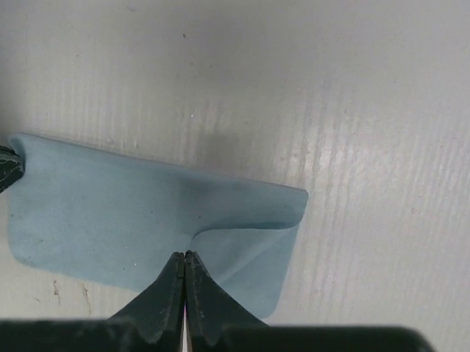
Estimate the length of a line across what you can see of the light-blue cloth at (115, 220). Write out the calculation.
Real span ≈ 14.5 cm
Edges: (9, 199), (290, 255)
Apparent span = sqrt((290 - 9)^2 + (255 - 199)^2) = 287 px
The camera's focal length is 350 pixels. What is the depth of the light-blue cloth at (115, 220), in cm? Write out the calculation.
Depth = focal length * real span / apparent span = 350 * 14.5 / 287 = 17.7 cm
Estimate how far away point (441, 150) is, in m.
0.138
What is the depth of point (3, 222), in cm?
18.5
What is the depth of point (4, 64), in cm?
16.5
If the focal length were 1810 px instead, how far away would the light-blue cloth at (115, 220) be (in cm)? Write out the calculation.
Depth = focal length * real span / apparent span = 1810 * 14.5 / 287 = 91.4 cm
